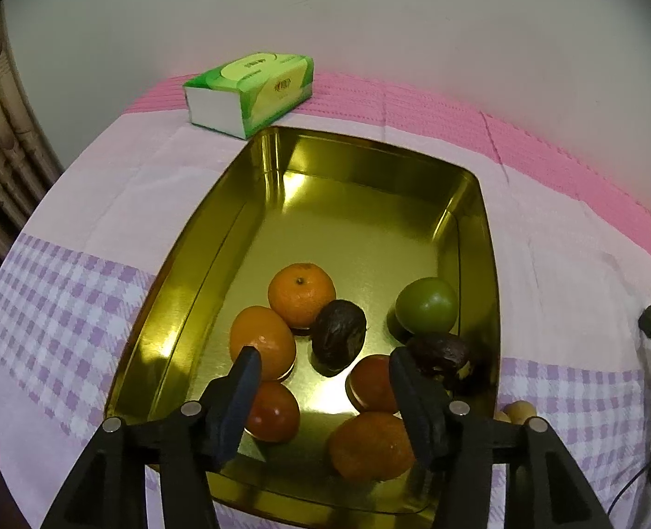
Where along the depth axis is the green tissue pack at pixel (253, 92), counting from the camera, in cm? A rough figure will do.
That's 24 centimeters.
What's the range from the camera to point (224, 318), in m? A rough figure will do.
I'd estimate 0.17 meters.
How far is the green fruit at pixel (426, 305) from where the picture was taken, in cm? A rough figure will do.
The camera is 15 centimeters from the green fruit at pixel (426, 305).
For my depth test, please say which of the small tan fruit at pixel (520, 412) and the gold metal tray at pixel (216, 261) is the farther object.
It would be the gold metal tray.
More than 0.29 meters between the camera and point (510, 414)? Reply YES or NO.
NO
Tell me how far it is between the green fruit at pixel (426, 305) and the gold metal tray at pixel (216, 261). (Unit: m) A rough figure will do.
Straight line: 0.14 meters.
